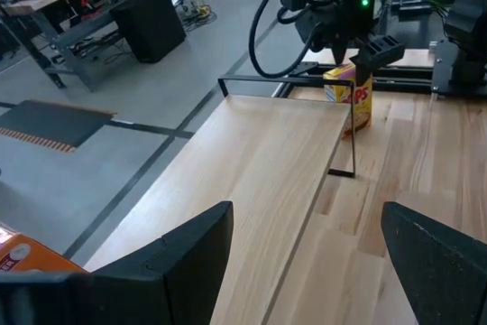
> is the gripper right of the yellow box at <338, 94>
nope
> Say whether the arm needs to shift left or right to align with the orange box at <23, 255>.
Going by the photo, left.
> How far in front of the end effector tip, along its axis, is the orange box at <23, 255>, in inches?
1.8 inches more.
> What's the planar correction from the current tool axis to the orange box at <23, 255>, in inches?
The gripper should go 6.6 inches to the left and 2.2 inches down.
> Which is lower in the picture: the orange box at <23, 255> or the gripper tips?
The orange box at <23, 255> is lower in the picture.
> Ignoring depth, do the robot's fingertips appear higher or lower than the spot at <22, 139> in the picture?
The robot's fingertips are lower in the picture.
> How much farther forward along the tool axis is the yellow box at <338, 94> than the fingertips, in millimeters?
397 millimeters ahead.
